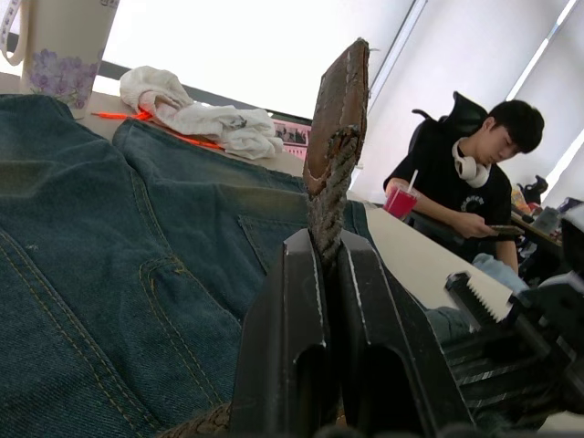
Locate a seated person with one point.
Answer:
[462, 178]

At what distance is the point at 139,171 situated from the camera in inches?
12.53

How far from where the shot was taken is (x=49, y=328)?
0.533ft

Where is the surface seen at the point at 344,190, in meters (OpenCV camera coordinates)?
(0.011, -0.006, 0.077)

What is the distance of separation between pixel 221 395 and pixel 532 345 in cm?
14.2

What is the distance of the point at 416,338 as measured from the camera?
60 mm

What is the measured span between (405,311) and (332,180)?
30 millimetres

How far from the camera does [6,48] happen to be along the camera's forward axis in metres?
0.345

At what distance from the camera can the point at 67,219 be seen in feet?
0.770

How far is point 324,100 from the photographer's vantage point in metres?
0.096

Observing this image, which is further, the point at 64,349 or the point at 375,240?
the point at 375,240

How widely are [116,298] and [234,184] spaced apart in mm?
235

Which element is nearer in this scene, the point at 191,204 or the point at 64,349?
the point at 64,349

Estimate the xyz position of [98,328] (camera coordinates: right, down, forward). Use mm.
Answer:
(-94, 53, 173)

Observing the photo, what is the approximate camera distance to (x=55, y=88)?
0.370 meters

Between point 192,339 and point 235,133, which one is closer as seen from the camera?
point 192,339

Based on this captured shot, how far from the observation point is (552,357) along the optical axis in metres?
0.149

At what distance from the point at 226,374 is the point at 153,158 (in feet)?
0.848
